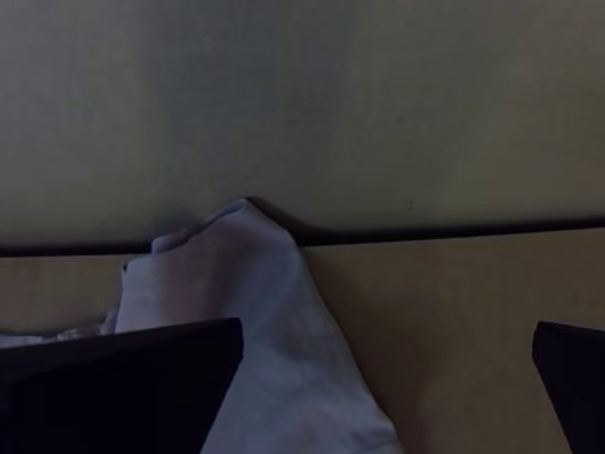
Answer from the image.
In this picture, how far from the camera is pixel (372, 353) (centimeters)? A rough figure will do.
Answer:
26 cm, roughly.
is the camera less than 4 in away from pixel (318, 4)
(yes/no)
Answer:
No.
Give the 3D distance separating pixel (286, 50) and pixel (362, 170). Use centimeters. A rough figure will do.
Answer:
About 9 cm, straight-line.
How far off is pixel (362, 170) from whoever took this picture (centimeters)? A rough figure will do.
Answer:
26 cm from the camera.
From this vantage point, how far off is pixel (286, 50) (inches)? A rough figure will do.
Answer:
I'd say 8 in.
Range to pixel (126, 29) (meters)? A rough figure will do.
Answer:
0.18 m, roughly.
